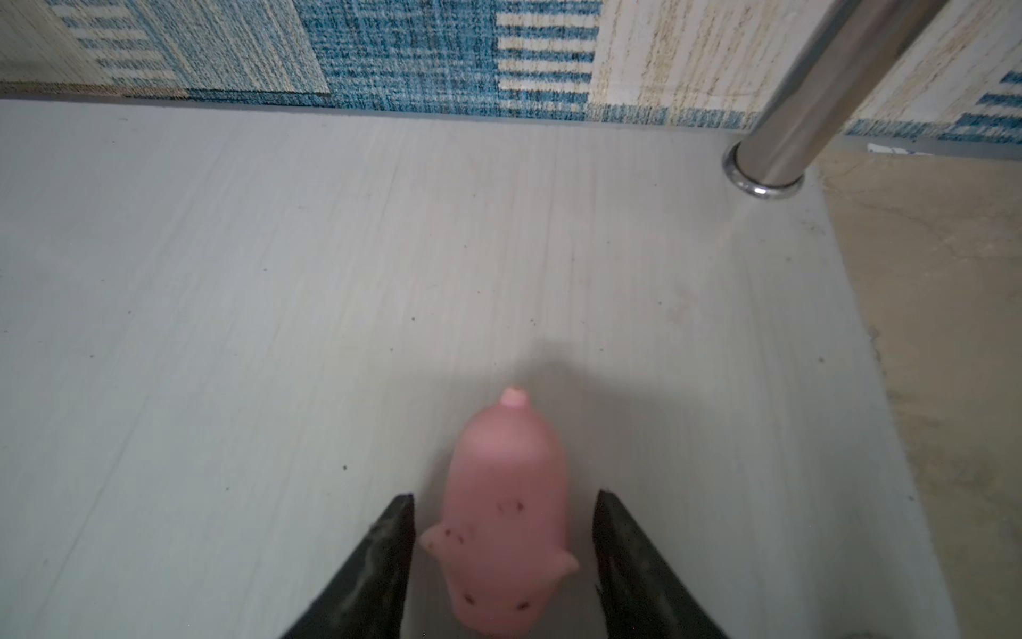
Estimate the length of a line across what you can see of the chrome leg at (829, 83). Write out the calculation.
Real size ≈ 2.3 cm
Edge pixels: (799, 59), (858, 106)
Apparent size = √((858 − 799)² + (106 − 59)²) = 75 px
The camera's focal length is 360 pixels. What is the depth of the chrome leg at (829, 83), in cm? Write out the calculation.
Depth = focal length × real size ÷ apparent size = 360 × 2.3 ÷ 75 = 11.0 cm
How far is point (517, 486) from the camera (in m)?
0.080
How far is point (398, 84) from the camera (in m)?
0.285
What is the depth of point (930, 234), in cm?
21.0
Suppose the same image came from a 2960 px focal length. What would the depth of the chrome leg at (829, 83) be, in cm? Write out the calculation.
Depth = focal length × real size ÷ apparent size = 2960 × 2.3 ÷ 75 = 90.8 cm
